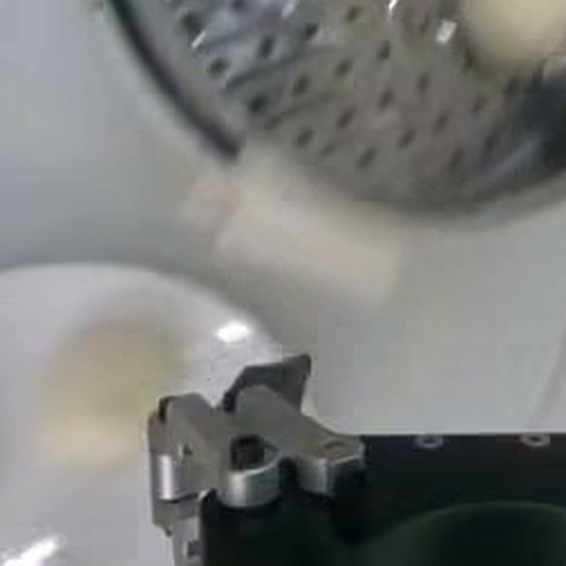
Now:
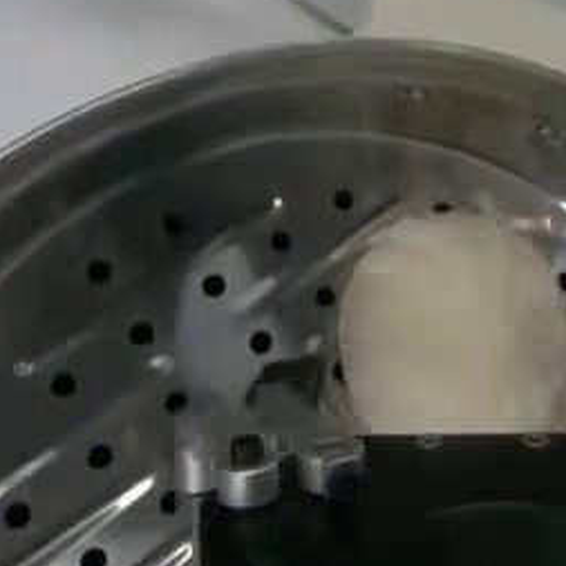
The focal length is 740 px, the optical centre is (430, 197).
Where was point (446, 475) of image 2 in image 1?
on the gripper
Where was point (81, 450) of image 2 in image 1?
out of view
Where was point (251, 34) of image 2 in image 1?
out of view
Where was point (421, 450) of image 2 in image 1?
on the gripper
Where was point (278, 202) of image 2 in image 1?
out of view
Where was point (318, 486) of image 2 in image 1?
on the gripper
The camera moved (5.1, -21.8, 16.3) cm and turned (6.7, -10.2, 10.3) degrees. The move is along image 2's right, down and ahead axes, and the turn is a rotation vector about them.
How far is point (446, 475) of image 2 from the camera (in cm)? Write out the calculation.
Same point in image 1: it moves with the camera, so can't triangulate
Depth ≈ 15.4 cm
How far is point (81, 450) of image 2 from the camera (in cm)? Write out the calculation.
Same point in image 1: out of view, so can't triangulate
Depth ≈ 21.1 cm
